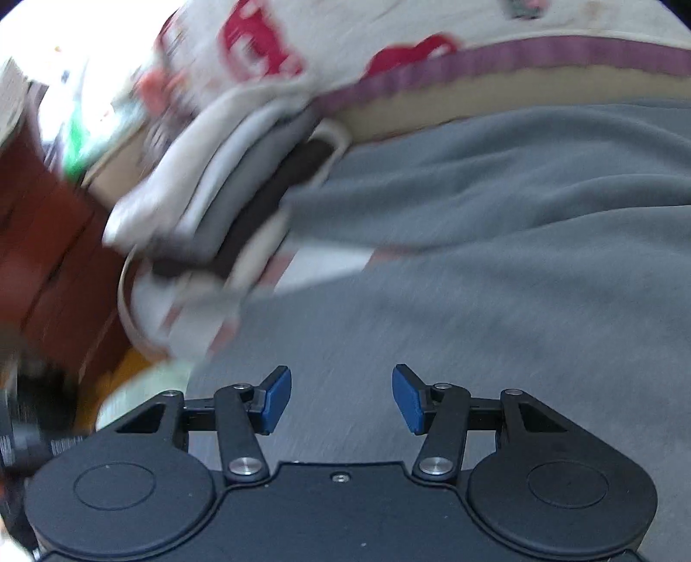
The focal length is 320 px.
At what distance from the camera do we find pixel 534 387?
181 millimetres

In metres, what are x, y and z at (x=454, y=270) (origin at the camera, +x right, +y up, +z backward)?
(0.100, 0.028, -0.268)

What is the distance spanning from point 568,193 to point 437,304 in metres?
0.170

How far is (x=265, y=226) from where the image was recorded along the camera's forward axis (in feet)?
1.547

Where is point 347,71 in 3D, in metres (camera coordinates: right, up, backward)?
(0.013, 0.401, -0.461)

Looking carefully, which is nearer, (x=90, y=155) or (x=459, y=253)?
(x=459, y=253)

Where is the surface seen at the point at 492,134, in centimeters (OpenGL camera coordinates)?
(18.7, 20.6, -32.7)

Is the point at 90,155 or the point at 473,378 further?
the point at 90,155

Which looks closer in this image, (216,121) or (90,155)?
(216,121)

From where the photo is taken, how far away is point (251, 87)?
16.15 inches

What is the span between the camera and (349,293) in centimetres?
32.7

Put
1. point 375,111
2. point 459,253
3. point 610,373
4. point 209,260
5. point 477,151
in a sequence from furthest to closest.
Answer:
point 375,111
point 209,260
point 477,151
point 459,253
point 610,373

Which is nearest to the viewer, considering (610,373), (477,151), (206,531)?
(206,531)

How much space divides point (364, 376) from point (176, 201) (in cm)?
30.4

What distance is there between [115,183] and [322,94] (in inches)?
26.79

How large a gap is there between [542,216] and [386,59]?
0.375m

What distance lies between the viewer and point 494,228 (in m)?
0.274

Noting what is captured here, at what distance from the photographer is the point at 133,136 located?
750mm

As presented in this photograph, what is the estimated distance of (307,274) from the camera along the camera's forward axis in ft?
1.304

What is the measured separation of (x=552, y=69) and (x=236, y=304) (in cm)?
58.2

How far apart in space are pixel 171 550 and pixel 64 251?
0.833 meters

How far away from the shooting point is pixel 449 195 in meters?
0.332

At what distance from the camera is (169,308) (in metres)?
0.576
